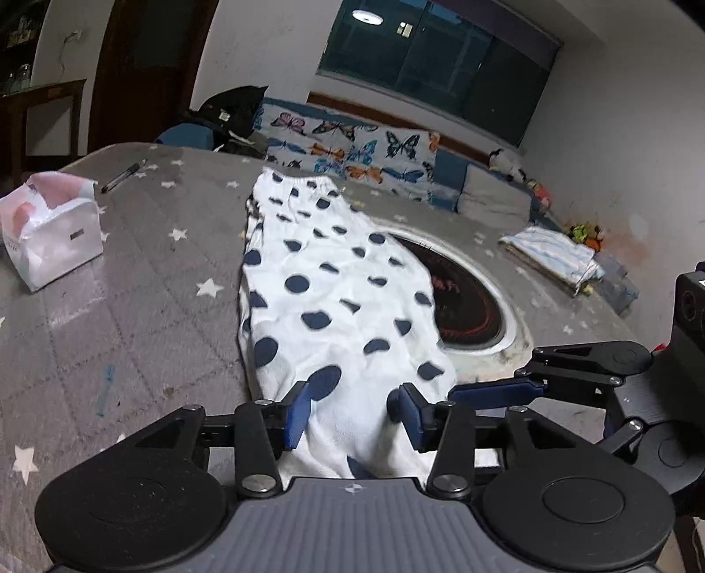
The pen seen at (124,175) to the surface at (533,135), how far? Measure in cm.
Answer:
around 333.3 centimeters
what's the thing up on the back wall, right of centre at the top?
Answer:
a dark window
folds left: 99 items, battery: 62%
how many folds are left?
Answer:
99 items
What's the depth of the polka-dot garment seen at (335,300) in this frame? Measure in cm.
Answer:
around 26.7 centimeters
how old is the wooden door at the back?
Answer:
The photo can't tell me how old the door is.
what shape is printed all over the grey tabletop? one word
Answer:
Stars
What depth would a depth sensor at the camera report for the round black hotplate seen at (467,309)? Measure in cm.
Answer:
around 37.1 centimeters
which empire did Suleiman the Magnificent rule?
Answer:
the Ottoman Empire
